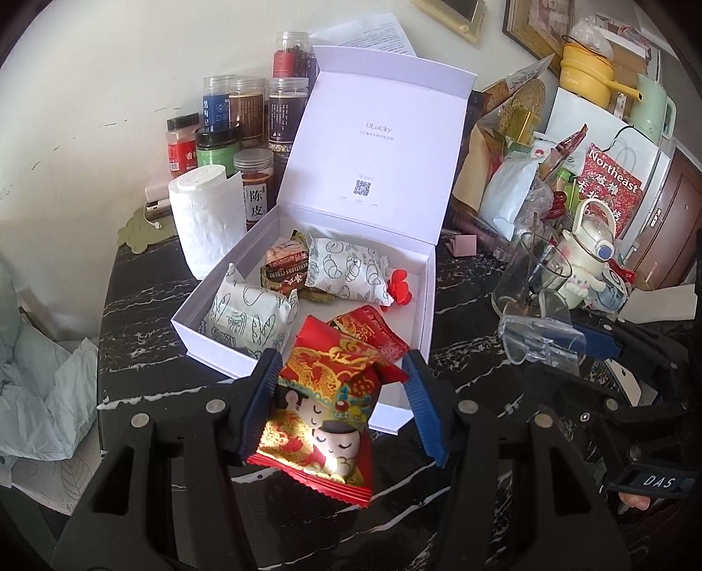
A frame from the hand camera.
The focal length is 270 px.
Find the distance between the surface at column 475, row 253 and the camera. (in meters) about 0.428 meters
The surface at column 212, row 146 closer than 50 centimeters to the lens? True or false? true
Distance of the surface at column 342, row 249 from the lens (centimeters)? about 30.8 centimeters
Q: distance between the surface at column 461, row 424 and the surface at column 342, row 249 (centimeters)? about 25.6 centimeters
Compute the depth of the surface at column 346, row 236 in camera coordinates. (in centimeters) about 36.0 centimeters
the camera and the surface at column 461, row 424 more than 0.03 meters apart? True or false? true
